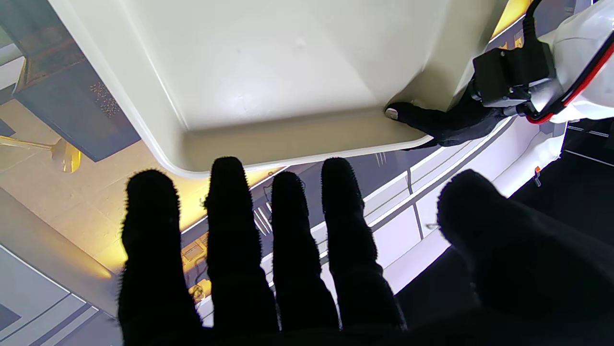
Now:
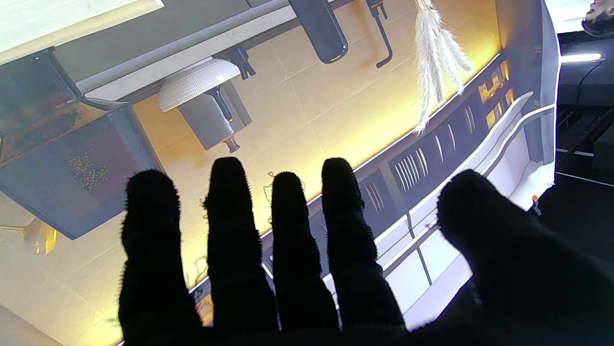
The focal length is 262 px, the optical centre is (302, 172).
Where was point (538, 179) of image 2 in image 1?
[544, 151]
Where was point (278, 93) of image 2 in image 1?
hidden
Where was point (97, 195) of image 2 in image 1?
[117, 122]
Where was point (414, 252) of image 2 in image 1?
[410, 207]
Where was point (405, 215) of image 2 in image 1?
[405, 171]
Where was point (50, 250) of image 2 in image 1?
[75, 169]
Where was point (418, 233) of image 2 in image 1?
[415, 190]
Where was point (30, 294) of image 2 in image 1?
[59, 208]
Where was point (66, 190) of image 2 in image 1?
[88, 114]
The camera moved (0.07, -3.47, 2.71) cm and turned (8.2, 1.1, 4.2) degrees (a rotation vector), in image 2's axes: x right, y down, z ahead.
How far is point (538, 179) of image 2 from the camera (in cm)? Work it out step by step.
Match in image 1: (544, 151)
Lens distortion: small
Corrected for the turn = (544, 151) rotated by (-8.2, -1.1, -4.2) degrees = (533, 171)
Disparity in y = 171 - 179 = -8 px, too small to triangulate
Depth ≈ 113.2 cm
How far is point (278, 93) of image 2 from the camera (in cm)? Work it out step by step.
Match in image 1: hidden, so can't triangulate
Depth ≈ 52.4 cm
